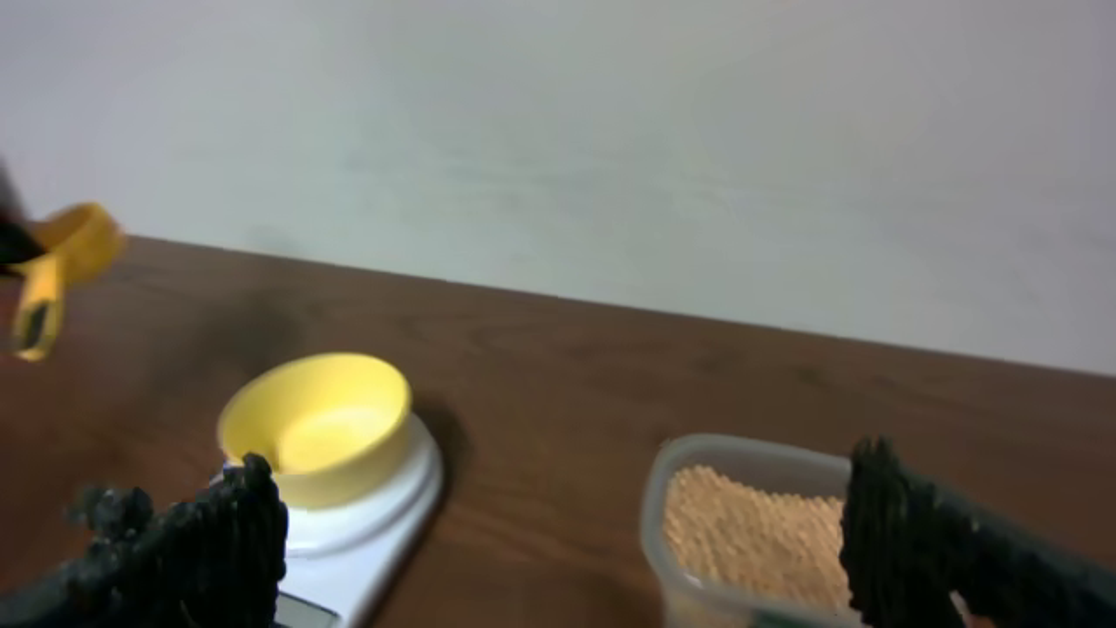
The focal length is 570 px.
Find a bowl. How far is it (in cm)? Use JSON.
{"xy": [316, 416], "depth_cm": 42.3}
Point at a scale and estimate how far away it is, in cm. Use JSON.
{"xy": [351, 539], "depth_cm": 35.0}
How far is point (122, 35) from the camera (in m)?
0.665
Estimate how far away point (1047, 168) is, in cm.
49.3
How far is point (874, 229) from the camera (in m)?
0.552
